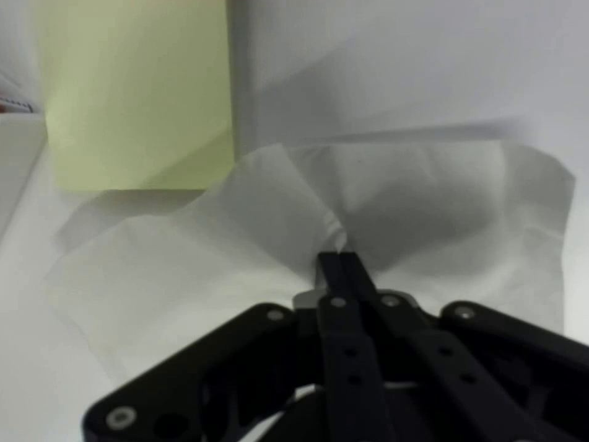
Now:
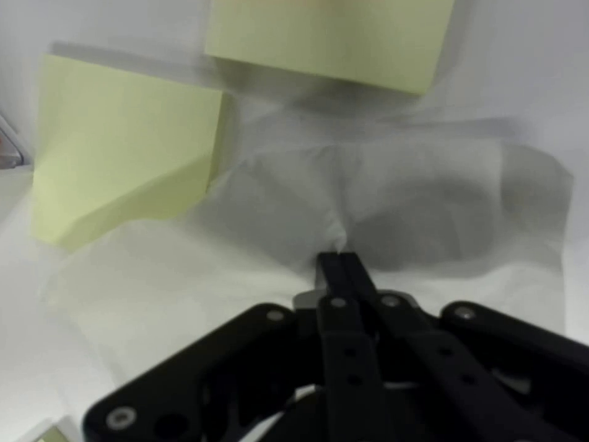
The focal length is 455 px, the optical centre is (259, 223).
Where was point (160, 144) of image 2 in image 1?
[170, 36]
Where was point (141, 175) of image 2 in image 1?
[157, 78]
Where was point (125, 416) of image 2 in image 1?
on the gripper
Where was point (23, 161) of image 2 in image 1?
[31, 110]
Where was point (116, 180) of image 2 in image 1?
[132, 94]
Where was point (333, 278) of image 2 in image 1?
on the gripper
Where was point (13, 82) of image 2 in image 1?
[2, 32]
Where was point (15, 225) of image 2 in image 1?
[38, 189]
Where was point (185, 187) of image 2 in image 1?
[207, 76]
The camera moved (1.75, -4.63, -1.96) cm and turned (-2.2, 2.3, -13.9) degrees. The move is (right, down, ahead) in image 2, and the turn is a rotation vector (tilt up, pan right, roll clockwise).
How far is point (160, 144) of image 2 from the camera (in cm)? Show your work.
In image 1: (170, 36)
Lens distortion: small
Corrected for the turn = (170, 36) rotated by (2.2, -2.3, 13.9) degrees = (200, -5)
Parallax in y = -5 − 144 = -149 px
Pixels from centre = -5 − 223 = -228 px
Depth = (focal length × move down − pixels from centre × move ahead) ÷ parallax = (455 × (-4.63) − (-228) × (-1.96)) ÷ (-149) = (-2106.65 − 446.88) ÷ (-149) = -2553.53 ÷ (-149) = 17.1 cm
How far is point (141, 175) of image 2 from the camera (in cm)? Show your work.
In image 1: (157, 78)
Lens distortion: small
Corrected for the turn = (157, 78) rotated by (2.2, -2.3, 13.9) degrees = (177, 34)
Parallax in y = 34 − 175 = -141 px
Pixels from centre = 34 − 223 = -189 px
Depth = (focal length × move down − pixels from centre × move ahead) ÷ parallax = (455 × (-4.63) − (-189) × (-1.96)) ÷ (-141) = (-2106.65 − 370.44) ÷ (-141) = -2477.09 ÷ (-141) = 17.6 cm
